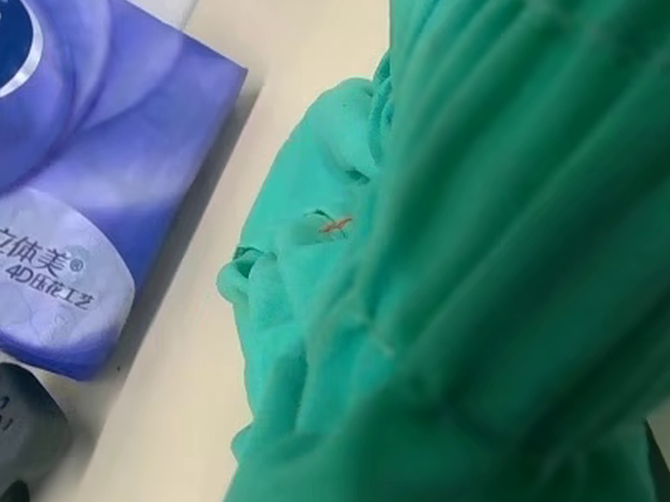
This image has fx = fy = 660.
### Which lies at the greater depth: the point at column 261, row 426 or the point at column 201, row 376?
point at column 201, row 376

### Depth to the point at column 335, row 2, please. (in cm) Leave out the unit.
49.7

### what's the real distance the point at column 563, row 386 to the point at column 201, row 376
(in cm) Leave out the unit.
33.7

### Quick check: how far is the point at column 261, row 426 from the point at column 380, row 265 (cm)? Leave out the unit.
3.3

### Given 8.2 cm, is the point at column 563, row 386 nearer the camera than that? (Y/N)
Y

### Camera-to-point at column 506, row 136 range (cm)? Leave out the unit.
6.9

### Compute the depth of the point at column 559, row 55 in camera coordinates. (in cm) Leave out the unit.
6.9

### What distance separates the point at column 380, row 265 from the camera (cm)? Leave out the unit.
7.5

